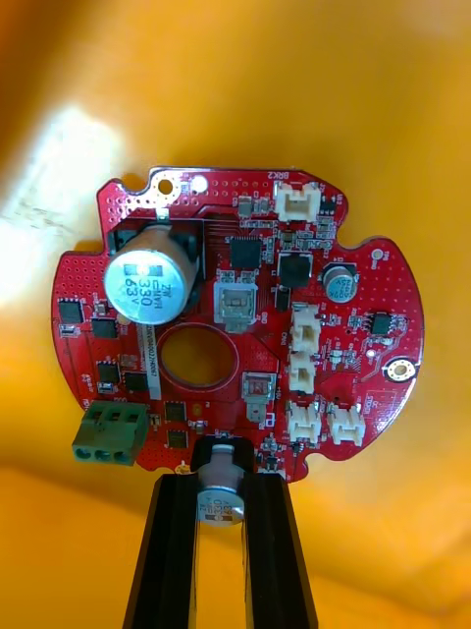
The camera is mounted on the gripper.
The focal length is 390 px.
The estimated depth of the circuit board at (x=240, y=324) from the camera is 9.9 centimeters.
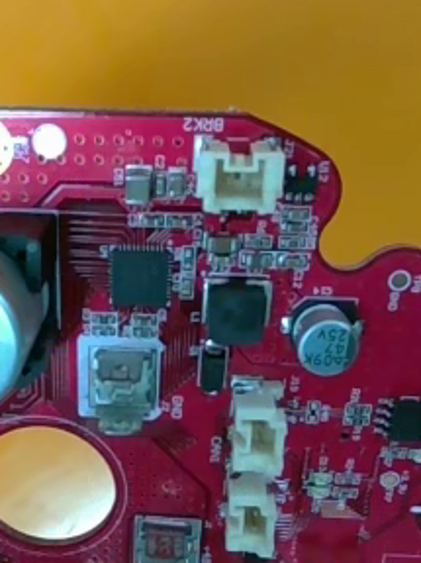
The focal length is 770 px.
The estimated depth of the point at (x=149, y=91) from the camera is 13.7 centimeters.
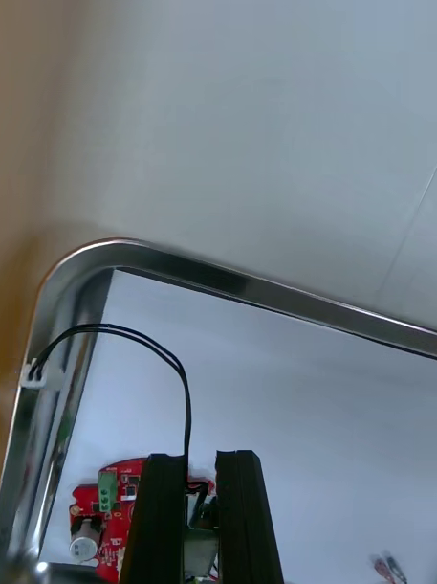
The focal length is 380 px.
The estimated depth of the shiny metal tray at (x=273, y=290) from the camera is 16.9 centimeters.
